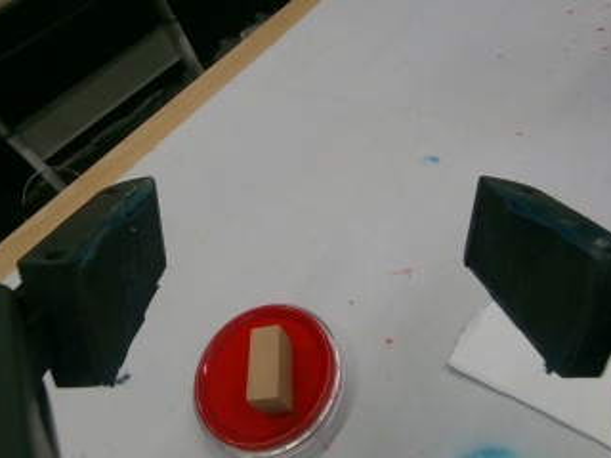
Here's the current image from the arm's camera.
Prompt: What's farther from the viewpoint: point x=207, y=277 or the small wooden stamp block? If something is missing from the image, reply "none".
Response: point x=207, y=277

